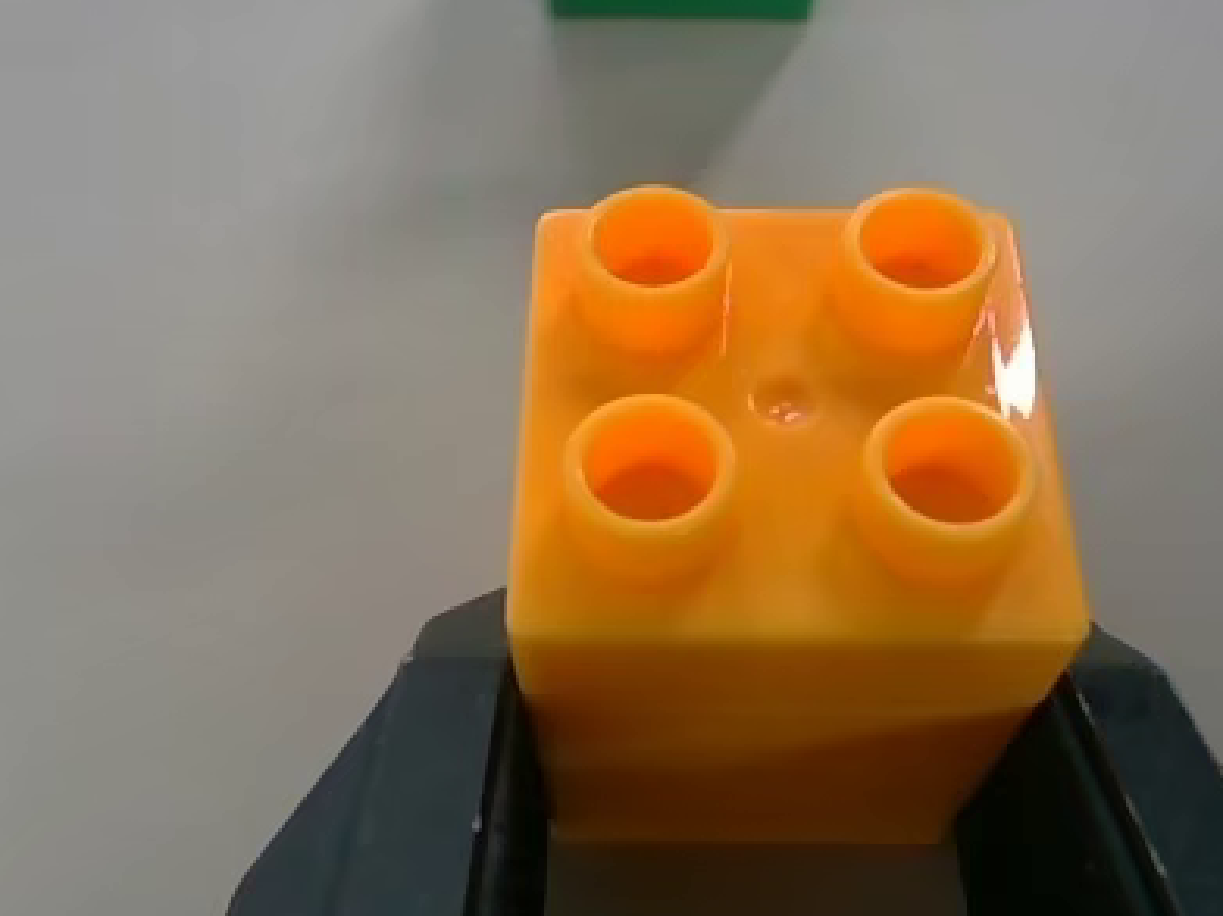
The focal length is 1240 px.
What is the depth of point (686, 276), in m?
0.08
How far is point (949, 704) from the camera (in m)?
0.07
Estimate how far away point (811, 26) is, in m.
0.14
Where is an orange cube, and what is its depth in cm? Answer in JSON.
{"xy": [799, 604], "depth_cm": 7.0}
